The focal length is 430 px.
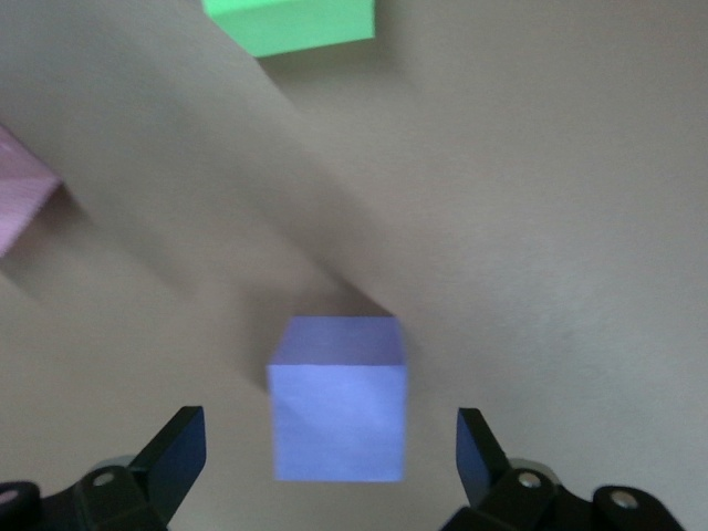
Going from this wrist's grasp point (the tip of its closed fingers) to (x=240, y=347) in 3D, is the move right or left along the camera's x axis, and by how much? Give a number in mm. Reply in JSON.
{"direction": "left", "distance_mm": 58}

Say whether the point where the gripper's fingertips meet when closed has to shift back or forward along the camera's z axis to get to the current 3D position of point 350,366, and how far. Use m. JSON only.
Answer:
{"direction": "forward", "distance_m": 0.022}

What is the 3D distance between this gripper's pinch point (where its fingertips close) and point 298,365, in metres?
0.035

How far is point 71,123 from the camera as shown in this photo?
22.0cm

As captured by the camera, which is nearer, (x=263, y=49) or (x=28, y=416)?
(x=263, y=49)

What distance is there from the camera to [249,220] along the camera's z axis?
0.230 m

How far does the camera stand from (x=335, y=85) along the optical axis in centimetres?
21.2

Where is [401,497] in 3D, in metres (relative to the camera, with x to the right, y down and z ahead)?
(0.028, 0.145, 0.272)

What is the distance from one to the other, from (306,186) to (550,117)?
0.419 ft

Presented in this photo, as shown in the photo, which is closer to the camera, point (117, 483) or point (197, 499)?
point (117, 483)

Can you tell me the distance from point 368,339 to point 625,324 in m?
0.148

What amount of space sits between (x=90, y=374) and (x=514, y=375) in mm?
253

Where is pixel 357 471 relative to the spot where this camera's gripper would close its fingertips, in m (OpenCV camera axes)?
(0.010, 0.031, 0.033)

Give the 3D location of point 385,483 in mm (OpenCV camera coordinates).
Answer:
(18, 135, 270)

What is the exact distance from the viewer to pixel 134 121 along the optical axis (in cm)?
21.9

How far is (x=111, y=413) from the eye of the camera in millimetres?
262

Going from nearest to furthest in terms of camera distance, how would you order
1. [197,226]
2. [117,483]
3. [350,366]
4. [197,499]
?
[117,483] → [350,366] → [197,226] → [197,499]

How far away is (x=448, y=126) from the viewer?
216 mm

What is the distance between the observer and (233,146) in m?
0.221

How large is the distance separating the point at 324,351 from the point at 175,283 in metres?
0.100

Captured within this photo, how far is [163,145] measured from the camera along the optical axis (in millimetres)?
221

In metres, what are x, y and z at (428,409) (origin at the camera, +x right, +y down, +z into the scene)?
(0.042, 0.083, 0.255)

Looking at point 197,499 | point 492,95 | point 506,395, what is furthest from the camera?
point 197,499

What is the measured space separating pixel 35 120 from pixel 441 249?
8.74 inches

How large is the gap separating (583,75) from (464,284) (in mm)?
119

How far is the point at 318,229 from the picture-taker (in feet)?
0.757

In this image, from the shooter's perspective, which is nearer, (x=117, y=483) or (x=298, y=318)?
(x=117, y=483)
